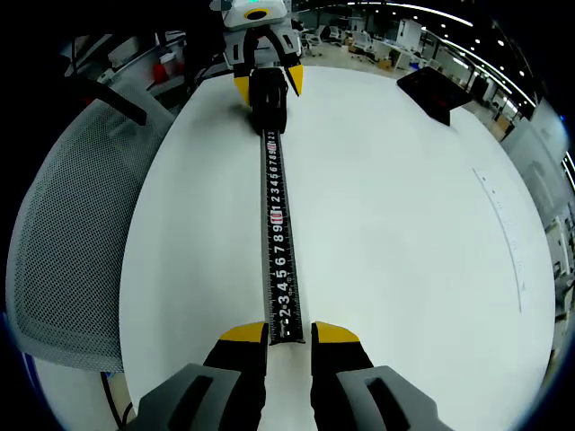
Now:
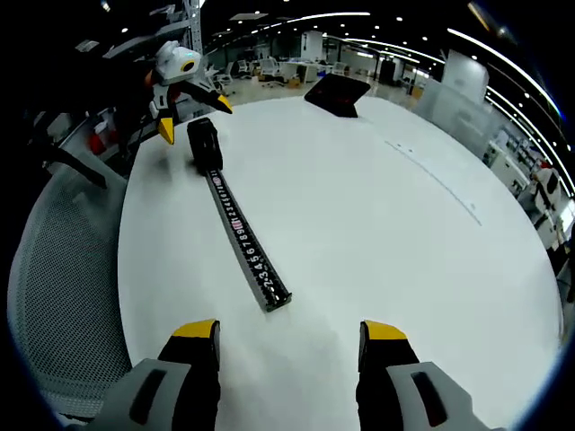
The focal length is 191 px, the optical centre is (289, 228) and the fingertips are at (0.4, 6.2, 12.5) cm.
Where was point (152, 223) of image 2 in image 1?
[186, 173]
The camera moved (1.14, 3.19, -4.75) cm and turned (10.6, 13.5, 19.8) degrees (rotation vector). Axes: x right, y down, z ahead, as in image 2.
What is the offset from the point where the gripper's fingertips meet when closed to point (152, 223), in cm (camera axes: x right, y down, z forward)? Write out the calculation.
Same point in image 1: (186, 173)
Lens distortion: too large to triangulate
Estimated depth ≈ 22.2 cm
Right of the camera ≈ -19.6 cm
Down from the camera ≈ -0.8 cm
From the fingertips = (right, down, depth) − fingertips = (-19.6, -0.8, 22.2) − (0.4, 6.2, 12.5) = (-20.0, -7.0, 9.7) cm
Would closing now pinch that exact spot? no
